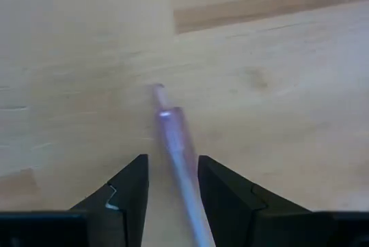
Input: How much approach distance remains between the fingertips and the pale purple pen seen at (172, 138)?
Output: 2.5 cm.
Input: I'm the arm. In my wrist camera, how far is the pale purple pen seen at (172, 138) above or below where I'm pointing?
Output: 0.3 cm up.
